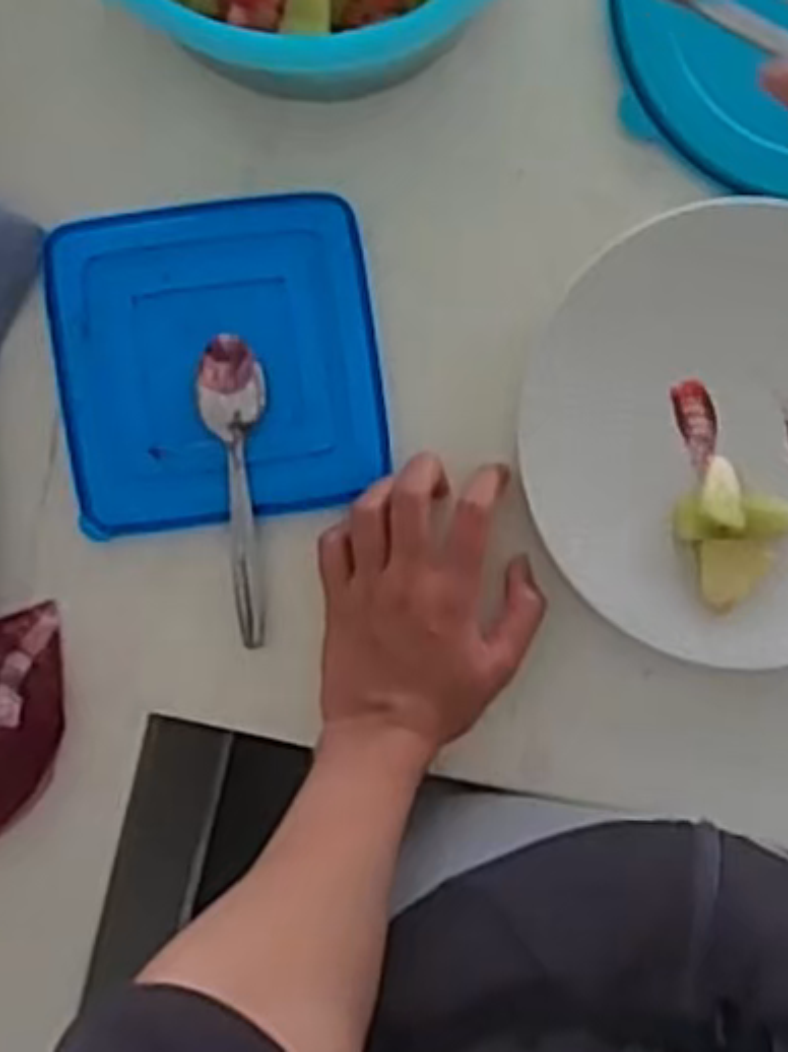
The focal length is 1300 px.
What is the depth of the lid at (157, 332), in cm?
57.4
